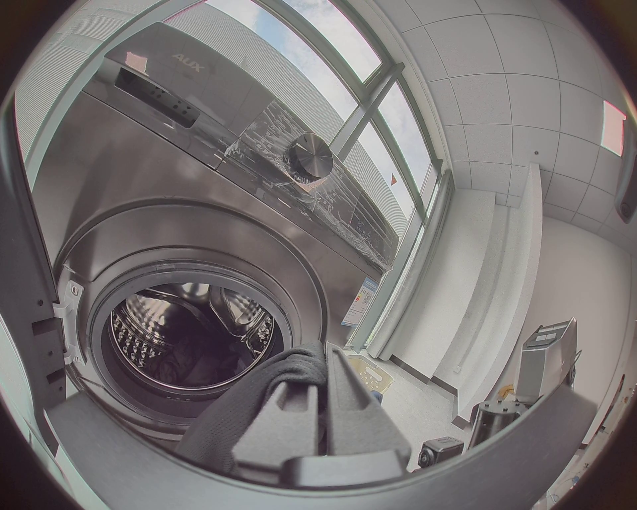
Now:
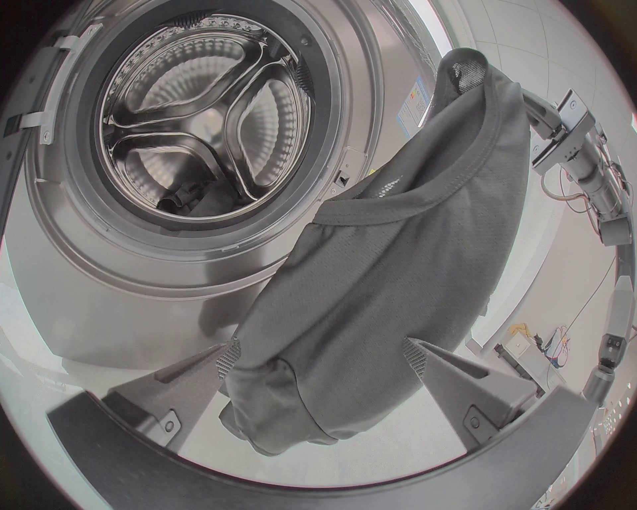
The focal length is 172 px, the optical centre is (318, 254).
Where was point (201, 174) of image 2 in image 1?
[190, 323]
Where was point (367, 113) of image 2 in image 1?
[314, 332]
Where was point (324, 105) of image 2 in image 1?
[279, 339]
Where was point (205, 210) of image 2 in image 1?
[198, 376]
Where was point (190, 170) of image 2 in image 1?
[182, 320]
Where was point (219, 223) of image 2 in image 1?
[211, 396]
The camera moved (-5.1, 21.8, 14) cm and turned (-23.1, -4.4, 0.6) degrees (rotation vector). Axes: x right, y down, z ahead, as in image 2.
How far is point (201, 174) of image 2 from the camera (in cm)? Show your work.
Match in image 1: (190, 323)
Lens distortion: too large to triangulate
Estimated depth ~ 34.8 cm
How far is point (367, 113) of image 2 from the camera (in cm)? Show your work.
Match in image 1: (314, 332)
Lens distortion: too large to triangulate
Estimated depth ~ 19.9 cm
